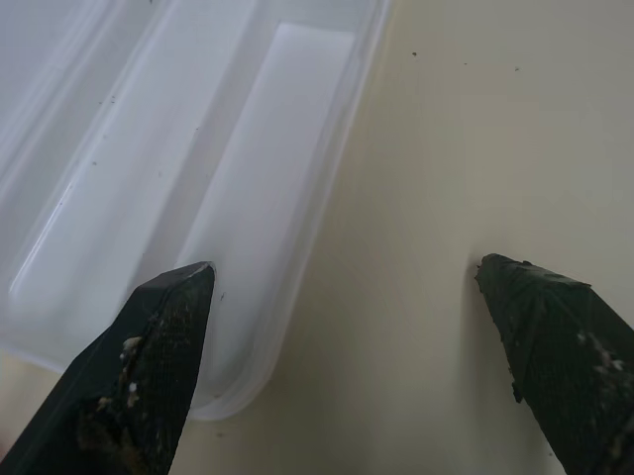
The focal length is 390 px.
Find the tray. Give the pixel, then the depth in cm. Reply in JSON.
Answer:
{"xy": [249, 248], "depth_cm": 11.5}

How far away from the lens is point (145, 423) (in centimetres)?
6.2

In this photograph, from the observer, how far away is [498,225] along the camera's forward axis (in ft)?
0.365

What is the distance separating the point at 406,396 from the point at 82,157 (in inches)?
5.07

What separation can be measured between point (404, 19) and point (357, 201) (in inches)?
2.95

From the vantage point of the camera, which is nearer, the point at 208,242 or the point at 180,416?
the point at 180,416

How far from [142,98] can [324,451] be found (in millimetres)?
130

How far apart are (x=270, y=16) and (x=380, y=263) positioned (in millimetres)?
105

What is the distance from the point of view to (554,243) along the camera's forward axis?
0.107 m

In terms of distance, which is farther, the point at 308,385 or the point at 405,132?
the point at 405,132

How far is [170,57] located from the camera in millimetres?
145

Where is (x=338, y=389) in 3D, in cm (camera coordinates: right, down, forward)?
(0.5, 3.9, 10.0)

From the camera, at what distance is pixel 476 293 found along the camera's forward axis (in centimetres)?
10.6

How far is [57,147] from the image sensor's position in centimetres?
13.6

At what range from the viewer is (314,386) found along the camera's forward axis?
0.328 feet

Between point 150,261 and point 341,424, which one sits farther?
point 150,261

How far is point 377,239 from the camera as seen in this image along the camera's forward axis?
4.46 inches

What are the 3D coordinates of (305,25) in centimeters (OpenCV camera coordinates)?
(-0.4, -8.0, 14.4)
